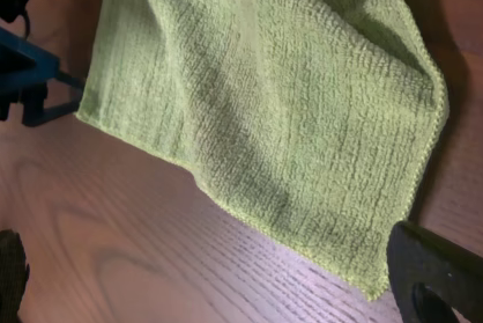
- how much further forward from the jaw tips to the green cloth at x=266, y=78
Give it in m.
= 0.141
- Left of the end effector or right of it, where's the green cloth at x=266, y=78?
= right
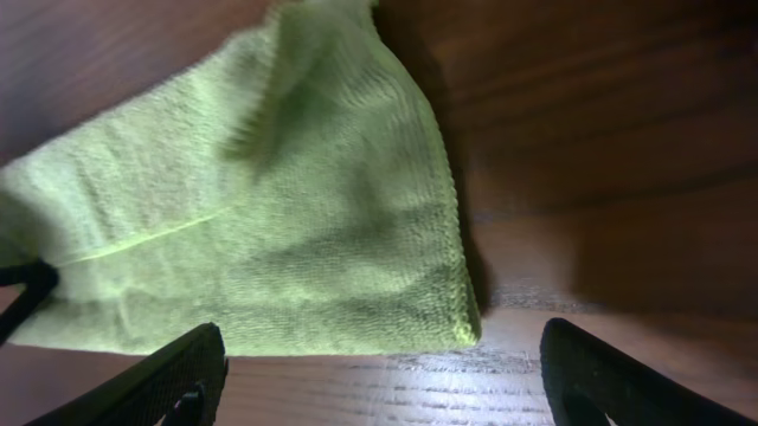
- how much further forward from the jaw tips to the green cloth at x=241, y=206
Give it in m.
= 0.063
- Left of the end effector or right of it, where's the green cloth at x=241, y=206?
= left
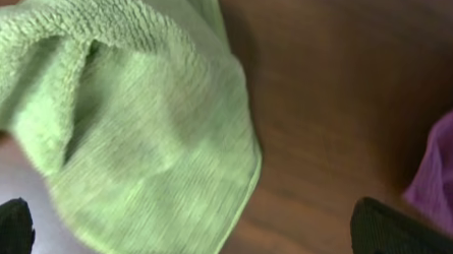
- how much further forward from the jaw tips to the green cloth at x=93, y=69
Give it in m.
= 0.134
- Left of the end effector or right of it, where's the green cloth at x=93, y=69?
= left
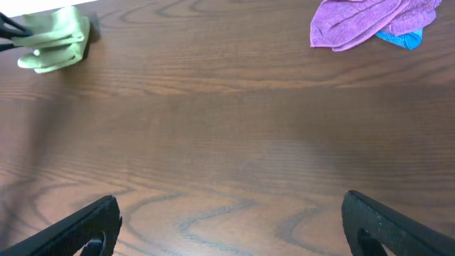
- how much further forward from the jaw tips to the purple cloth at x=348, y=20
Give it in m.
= 0.324
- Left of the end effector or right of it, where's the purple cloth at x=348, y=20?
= right
